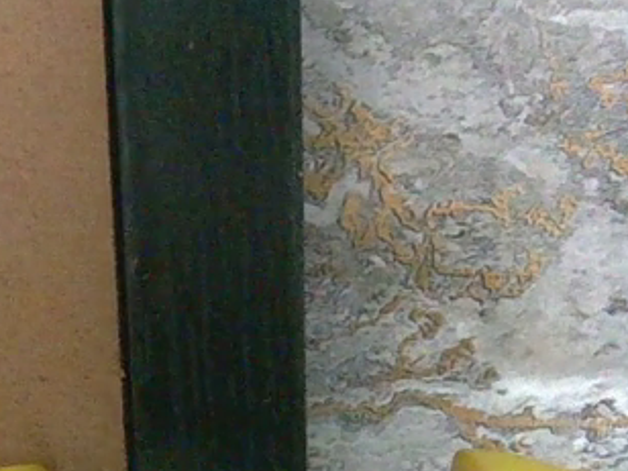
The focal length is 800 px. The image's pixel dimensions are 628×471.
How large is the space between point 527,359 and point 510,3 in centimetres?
4.7

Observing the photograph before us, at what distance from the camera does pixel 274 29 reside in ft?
0.253

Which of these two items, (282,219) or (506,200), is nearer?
(282,219)

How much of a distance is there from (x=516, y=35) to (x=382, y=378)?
48 millimetres

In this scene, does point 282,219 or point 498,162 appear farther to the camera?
point 498,162

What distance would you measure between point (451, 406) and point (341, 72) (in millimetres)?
48

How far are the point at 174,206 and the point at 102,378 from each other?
2.1 cm

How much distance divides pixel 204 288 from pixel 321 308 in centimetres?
3.0

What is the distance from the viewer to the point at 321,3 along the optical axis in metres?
0.099

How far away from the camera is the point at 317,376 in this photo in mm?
110

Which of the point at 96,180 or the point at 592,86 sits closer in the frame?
the point at 96,180

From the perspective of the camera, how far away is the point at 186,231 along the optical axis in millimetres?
80

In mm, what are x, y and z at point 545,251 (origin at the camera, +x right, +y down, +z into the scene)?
(30, 2, 109)

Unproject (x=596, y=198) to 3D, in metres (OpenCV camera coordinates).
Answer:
(0.037, -0.005, 0.108)

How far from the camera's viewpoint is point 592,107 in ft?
0.344

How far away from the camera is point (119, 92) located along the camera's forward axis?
76mm

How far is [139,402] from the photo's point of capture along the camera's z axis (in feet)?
0.273

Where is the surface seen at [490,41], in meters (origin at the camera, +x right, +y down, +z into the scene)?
(0.022, -0.025, 0.102)

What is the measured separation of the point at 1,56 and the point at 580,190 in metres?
0.074

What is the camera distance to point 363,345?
11.0cm

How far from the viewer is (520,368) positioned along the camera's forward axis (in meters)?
0.112
